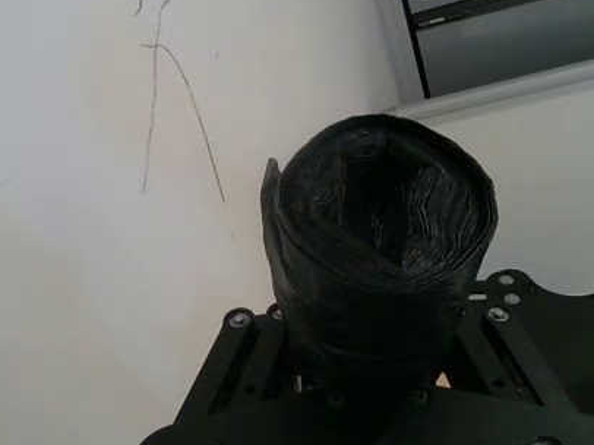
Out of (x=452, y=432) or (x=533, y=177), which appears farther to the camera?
(x=533, y=177)

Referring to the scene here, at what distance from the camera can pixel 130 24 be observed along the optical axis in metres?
0.30

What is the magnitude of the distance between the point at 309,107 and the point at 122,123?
1.090ft

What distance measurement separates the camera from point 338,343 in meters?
0.12

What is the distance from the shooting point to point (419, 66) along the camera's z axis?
4.562 ft

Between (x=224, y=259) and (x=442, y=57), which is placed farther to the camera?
(x=442, y=57)

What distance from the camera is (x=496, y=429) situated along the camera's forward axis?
104 millimetres

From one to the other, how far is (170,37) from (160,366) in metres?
0.18

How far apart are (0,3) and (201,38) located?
0.535ft

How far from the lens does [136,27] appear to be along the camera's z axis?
0.995 ft

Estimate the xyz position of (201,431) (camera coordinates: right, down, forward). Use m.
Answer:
(-0.018, 0.039, 0.112)

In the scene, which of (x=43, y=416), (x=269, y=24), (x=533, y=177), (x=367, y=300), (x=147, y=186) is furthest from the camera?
(x=533, y=177)

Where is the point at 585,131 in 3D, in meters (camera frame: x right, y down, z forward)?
(0.421, -0.133, 0.799)

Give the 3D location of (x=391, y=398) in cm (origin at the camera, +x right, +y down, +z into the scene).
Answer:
(1.9, 3.5, 11.4)

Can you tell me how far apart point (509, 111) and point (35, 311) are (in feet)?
2.49

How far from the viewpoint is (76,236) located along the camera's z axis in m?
0.25

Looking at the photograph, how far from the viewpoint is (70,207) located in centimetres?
24.7

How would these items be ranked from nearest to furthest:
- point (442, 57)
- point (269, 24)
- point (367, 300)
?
1. point (367, 300)
2. point (269, 24)
3. point (442, 57)

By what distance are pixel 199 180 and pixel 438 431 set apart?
0.878 feet

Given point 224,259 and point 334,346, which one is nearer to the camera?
point 334,346

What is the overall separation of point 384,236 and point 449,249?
0.064 feet

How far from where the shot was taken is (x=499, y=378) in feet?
0.43

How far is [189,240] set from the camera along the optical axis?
0.33m
